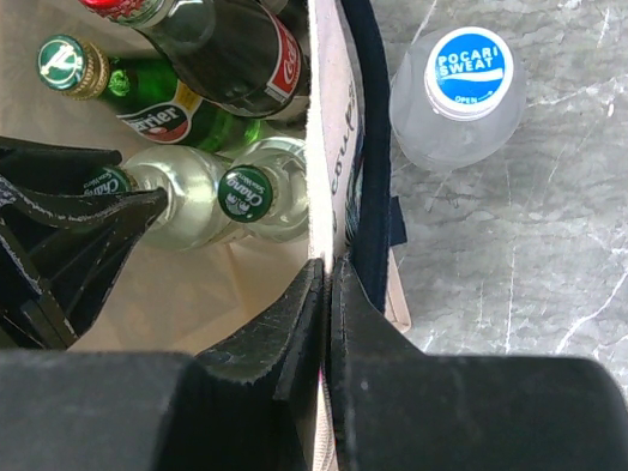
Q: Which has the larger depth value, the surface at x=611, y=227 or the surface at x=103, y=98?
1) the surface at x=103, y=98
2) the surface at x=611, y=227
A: 2)
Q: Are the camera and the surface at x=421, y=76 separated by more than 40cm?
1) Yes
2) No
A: 2)
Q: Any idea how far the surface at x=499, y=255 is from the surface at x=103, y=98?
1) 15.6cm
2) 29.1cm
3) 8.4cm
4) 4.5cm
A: 2)
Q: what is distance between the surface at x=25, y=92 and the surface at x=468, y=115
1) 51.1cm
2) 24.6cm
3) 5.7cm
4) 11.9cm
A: 2)
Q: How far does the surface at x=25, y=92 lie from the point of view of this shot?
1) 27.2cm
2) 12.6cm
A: 1)
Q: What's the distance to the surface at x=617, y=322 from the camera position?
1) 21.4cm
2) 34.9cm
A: 2)
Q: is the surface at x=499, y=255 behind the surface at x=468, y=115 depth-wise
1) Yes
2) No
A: 1)
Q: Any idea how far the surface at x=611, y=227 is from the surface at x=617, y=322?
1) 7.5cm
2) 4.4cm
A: 1)
